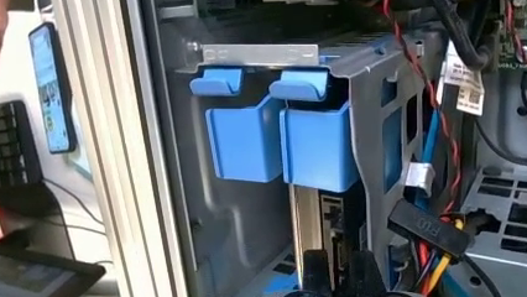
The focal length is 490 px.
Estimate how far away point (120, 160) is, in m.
0.464
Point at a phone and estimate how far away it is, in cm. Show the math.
Pixel: (46, 48)
Endpoints: (43, 25), (65, 152)
Size in the image = √((65 - 43)² + (152 - 25)²) = 129 px
Actual size ≈ 16.1 cm
Depth = focal length × actual size / size in the image = 490 × 16.1 / 129 = 61.2 cm
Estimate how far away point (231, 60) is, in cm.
16.2
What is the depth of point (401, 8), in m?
0.216
